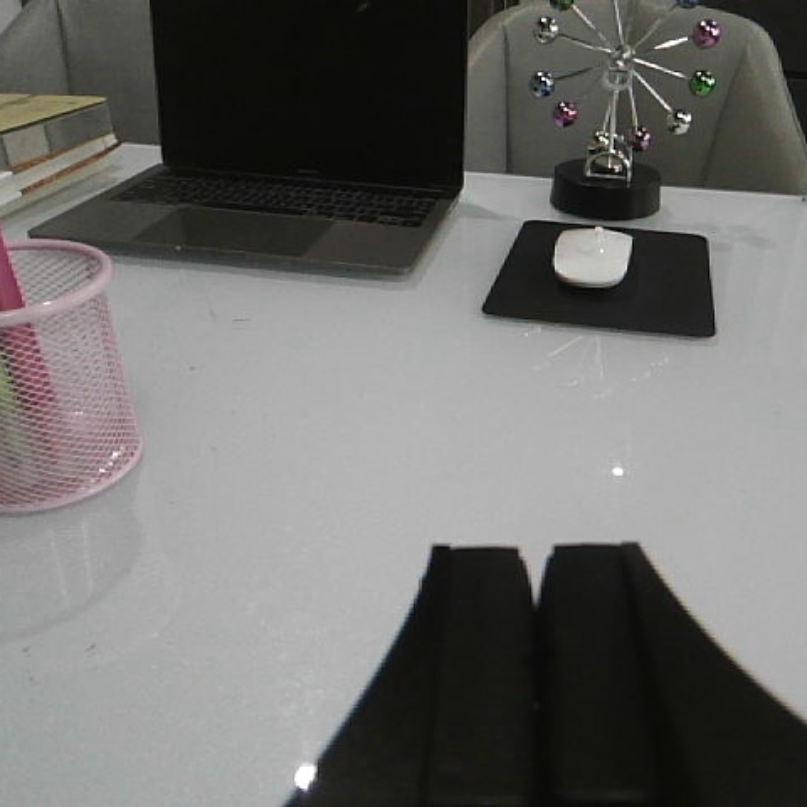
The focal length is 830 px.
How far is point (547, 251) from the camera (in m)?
0.69
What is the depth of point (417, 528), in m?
0.38
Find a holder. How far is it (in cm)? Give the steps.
Location: (66, 441)
Opposite edges: (65, 242), (65, 503)
Size in pixels = 503 − 242 = 261 px
Real size ≈ 12.3 cm
Distance = focal length × real size / size in pixels = 830 × 12.3 / 261 = 39.1 cm
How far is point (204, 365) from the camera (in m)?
0.50
